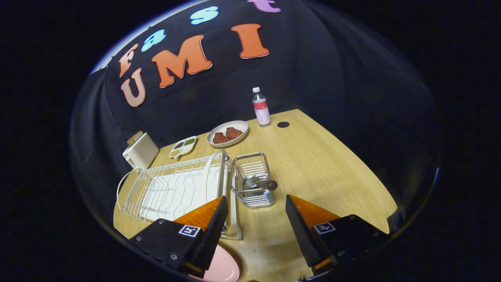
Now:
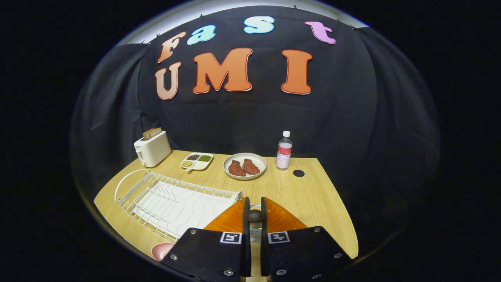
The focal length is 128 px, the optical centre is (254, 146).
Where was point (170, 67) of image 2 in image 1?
[133, 75]
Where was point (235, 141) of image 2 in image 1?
[213, 118]
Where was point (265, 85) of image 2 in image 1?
[224, 58]
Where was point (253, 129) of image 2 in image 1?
[226, 100]
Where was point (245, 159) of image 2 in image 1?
[227, 128]
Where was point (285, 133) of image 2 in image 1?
[254, 89]
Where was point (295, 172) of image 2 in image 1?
[279, 124]
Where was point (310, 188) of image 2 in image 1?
[299, 134]
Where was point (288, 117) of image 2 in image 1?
[256, 79]
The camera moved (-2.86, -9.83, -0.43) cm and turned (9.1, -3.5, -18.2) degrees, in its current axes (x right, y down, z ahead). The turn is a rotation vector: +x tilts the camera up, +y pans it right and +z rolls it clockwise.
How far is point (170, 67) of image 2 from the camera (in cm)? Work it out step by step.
Same point in image 1: (133, 75)
Lens distortion: too large to triangulate
Depth by eye ≈ 55.6 cm
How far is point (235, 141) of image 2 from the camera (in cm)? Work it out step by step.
Same point in image 1: (213, 118)
Lens distortion: too large to triangulate
Depth by eye ≈ 74.1 cm
